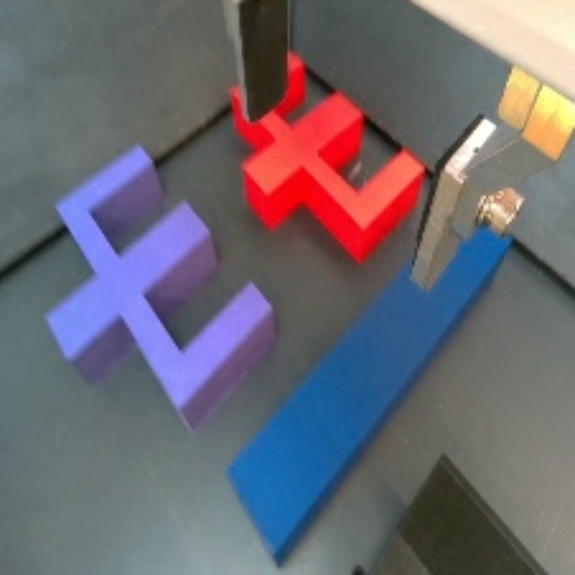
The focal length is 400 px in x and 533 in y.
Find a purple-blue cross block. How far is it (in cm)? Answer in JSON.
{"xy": [123, 306], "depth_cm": 24.0}
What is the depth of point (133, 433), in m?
0.235
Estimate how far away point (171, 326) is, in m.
0.268
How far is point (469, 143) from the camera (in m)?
0.113
